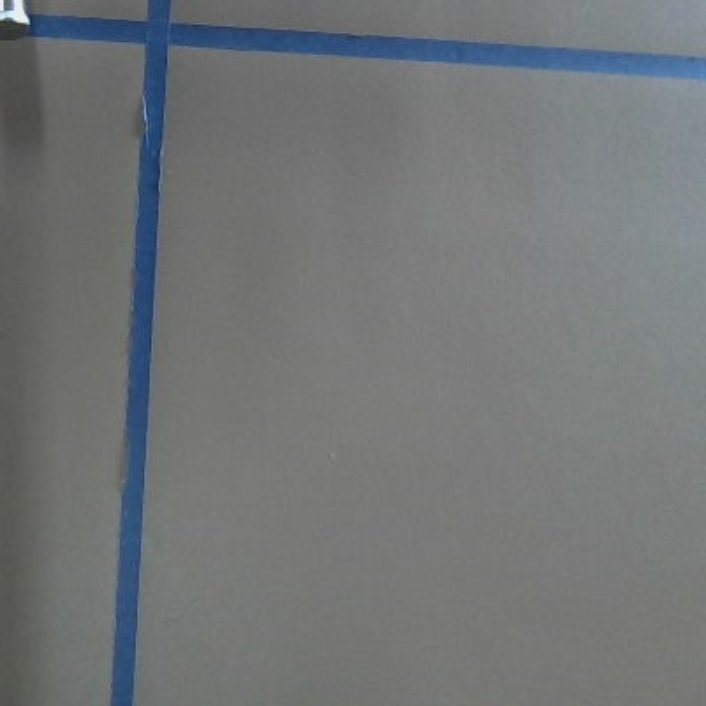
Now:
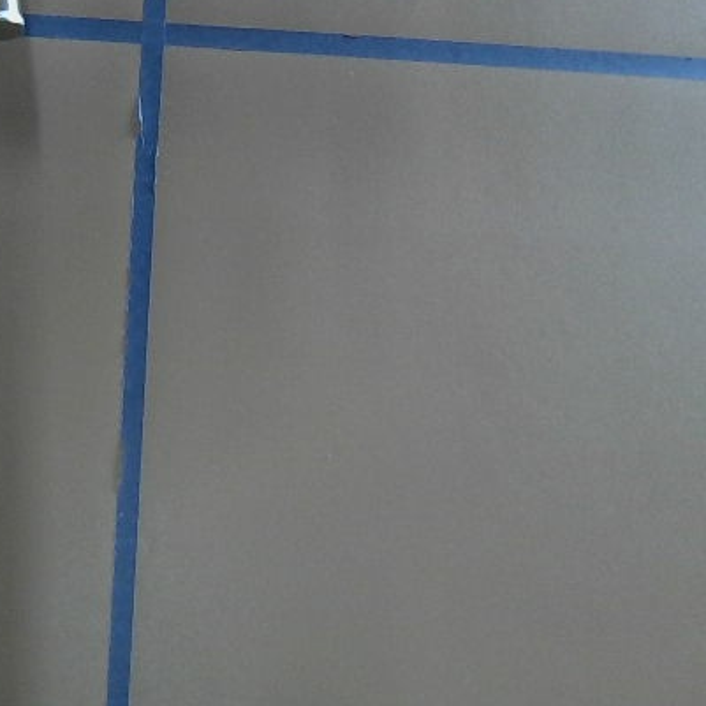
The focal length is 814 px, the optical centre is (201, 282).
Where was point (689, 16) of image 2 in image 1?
[693, 16]
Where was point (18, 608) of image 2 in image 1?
[23, 607]
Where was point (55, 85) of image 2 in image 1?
[60, 85]
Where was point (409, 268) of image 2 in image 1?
[413, 267]
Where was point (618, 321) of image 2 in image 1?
[623, 320]
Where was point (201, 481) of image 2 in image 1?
[206, 480]
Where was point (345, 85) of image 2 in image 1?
[350, 85]
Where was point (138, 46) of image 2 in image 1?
[143, 46]
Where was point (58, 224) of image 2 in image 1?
[63, 224]
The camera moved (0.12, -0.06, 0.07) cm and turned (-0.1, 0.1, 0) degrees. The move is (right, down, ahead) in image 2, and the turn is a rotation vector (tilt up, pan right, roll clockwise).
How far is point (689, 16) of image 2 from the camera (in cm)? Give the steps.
Same point in image 1: (693, 16)
Lens distortion: small
Without the rotation = (693, 16) rotated by (0.1, -0.1, 0) degrees = (691, 15)
Parallax in x = 691 - 689 = 2 px, too small to triangulate
Depth by eye ~ 37.5 cm
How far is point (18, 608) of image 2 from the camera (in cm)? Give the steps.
Same point in image 1: (23, 607)
Lens distortion: small
Without the rotation = (23, 607) rotated by (0.1, -0.1, 0) degrees = (22, 605)
Parallax in x = 22 - 18 = 4 px, too small to triangulate
Depth by eye ~ 36.3 cm
